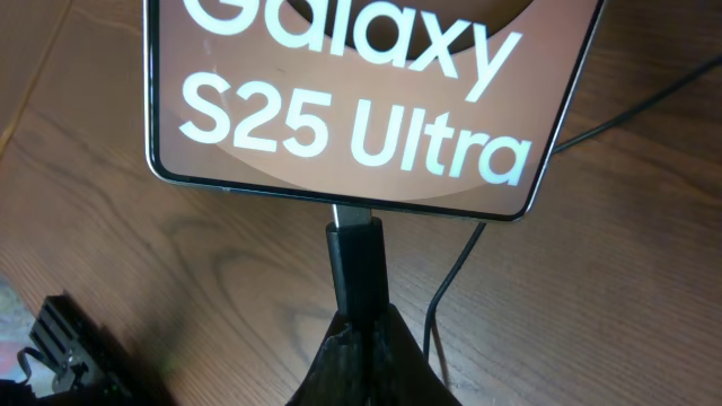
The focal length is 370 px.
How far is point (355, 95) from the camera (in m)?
0.064
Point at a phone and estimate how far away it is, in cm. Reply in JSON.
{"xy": [377, 105], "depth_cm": 6.5}
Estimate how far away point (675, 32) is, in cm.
25.3
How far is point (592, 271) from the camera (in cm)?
24.8
